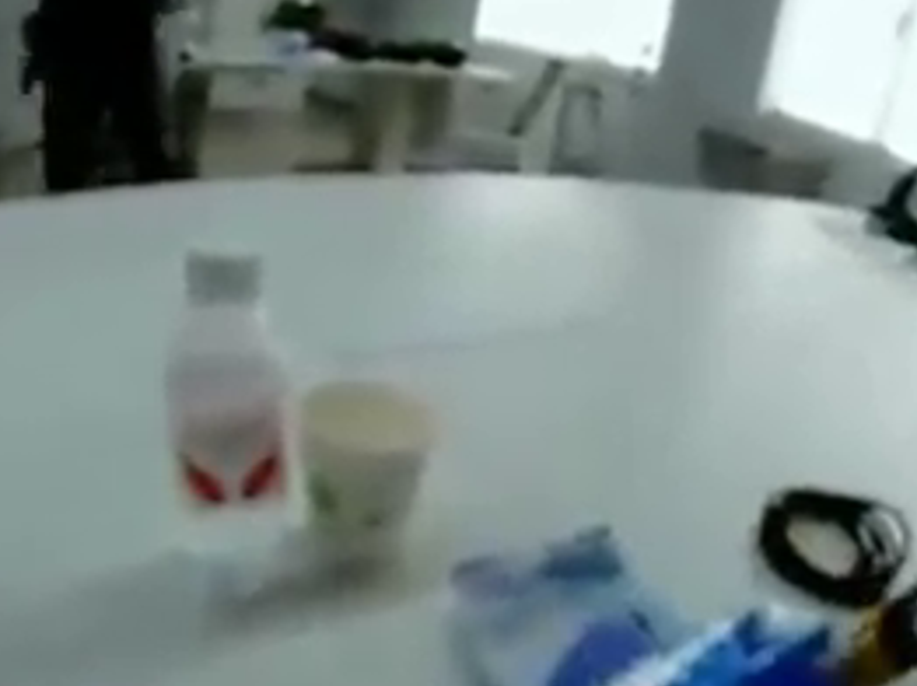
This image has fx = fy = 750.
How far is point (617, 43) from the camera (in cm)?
344.2
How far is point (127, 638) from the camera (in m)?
0.318
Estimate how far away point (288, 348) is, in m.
0.584
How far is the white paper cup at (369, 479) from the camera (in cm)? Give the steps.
Actual size ≈ 9.0 cm
Edges: (369, 383), (369, 554)
Size in pixels = 554 − 383 = 171 px
Depth = focal length × actual size / size in pixels = 750 × 9.0 / 171 = 39.5 cm
